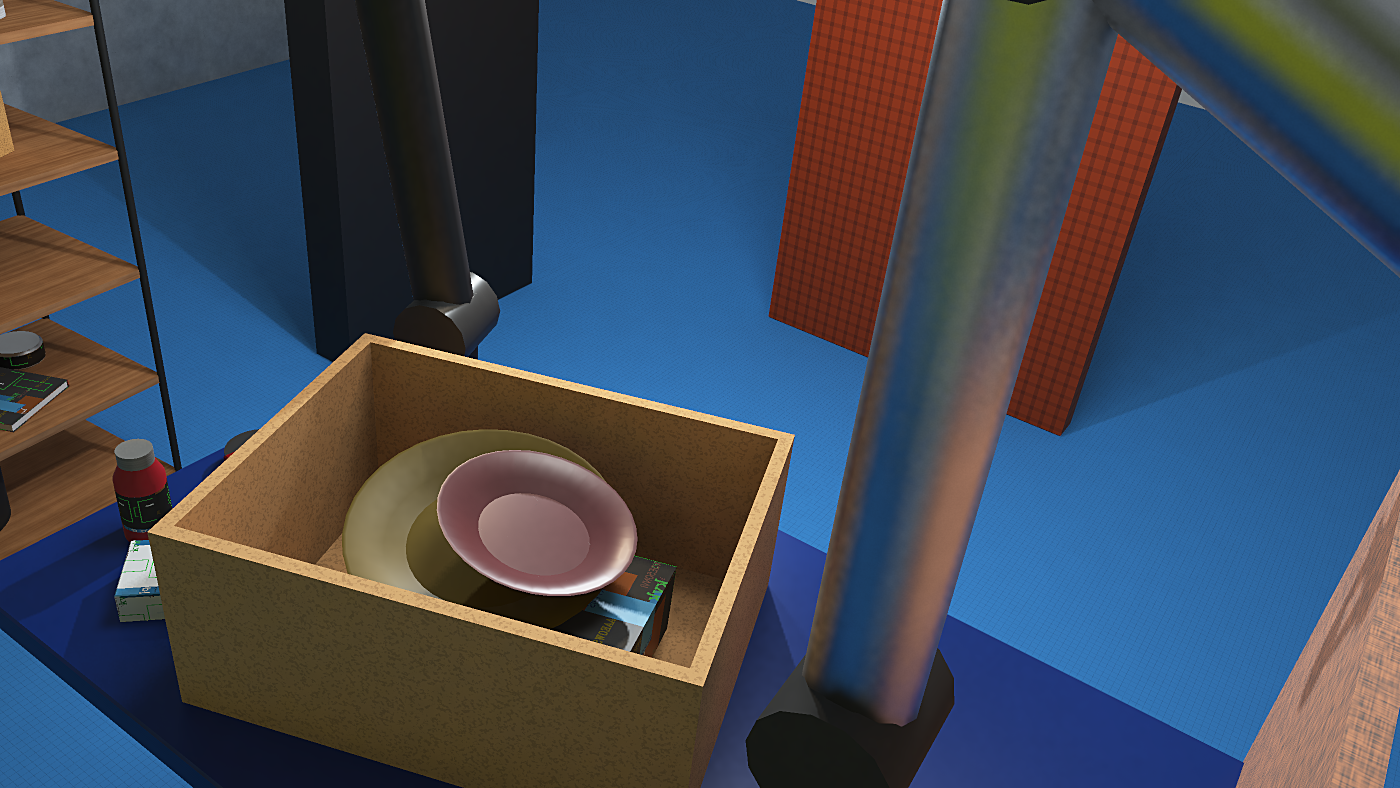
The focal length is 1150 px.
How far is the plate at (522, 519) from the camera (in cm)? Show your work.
Physical size: about 15.8 cm
Edges: (438, 495), (635, 551)
Size in the image = sqrt((635 - 438)^2 + (551 - 495)^2) = 205 px
Distance from the camera = focal length * physical size / size in the image = 1150 * 15.8 / 205 = 88.6 cm
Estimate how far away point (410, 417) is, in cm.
106.4
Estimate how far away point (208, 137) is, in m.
3.487
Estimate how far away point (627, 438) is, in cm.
101.0
